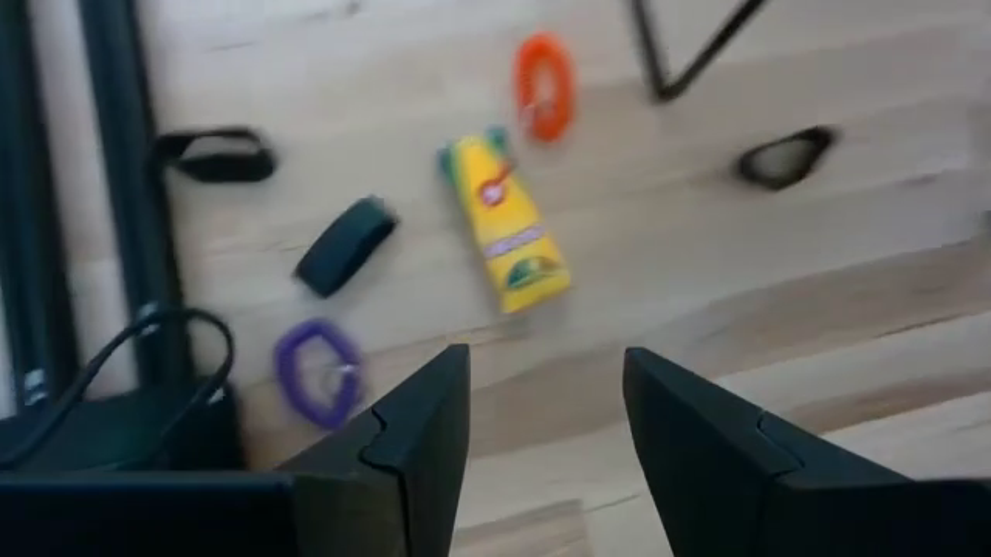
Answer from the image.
Is the yellow Crayola crayon packet at pixel column 524, row 262 off the gripper's direction of travel by a distance greater than 0.049 m? Reply YES or NO.

NO

camera frame: the location of the yellow Crayola crayon packet at pixel column 524, row 262 relative to the orange coil at pixel column 548, row 113, as left/right, up/down, forward/back distances? A rough figure will do.

left by 0.01 m, down by 0.08 m, back by 0.02 m

